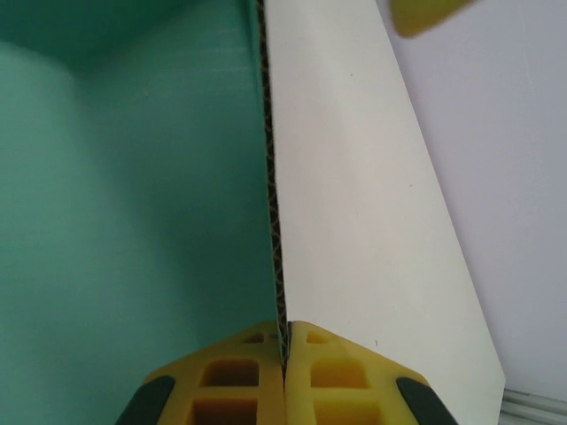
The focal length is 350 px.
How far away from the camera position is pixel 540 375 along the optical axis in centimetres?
51.7

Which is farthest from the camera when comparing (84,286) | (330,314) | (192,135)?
(330,314)

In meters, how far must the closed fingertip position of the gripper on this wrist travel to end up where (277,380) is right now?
0.031

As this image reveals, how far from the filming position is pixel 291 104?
252 millimetres

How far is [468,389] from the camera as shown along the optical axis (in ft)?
1.419

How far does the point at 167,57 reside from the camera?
0.609 ft

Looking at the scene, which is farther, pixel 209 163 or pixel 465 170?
pixel 465 170

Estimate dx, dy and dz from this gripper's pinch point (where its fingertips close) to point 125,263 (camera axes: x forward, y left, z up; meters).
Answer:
(0.064, 0.074, 0.012)

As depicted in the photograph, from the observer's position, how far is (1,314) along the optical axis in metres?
0.123

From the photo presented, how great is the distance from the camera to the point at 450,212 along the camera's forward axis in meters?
0.464

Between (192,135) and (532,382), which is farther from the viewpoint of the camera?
(532,382)

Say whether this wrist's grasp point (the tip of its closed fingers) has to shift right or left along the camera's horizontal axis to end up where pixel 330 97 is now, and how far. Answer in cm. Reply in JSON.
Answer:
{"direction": "right", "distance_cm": 3.6}

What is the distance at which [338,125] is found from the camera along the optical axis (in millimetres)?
292

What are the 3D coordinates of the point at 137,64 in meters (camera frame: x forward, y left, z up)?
(0.174, 0.075, 0.075)

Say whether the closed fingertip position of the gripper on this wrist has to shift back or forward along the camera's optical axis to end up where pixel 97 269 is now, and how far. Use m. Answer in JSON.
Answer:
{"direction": "forward", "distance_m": 0.054}

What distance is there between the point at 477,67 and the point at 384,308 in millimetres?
268

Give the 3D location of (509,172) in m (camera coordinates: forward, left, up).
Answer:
(0.392, -0.256, 0.045)

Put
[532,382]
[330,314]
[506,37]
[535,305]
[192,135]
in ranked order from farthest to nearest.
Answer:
[532,382]
[535,305]
[506,37]
[330,314]
[192,135]

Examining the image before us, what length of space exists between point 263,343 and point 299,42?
0.815 ft

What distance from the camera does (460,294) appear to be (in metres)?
0.451

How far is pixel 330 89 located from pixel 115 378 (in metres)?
0.251

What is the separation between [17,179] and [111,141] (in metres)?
0.041

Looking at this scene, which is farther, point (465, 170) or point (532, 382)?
point (532, 382)

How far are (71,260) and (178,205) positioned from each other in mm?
57

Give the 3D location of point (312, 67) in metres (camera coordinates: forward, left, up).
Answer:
(0.275, -0.021, 0.115)

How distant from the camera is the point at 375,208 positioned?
12.59 inches

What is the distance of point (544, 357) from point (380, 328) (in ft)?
1.195
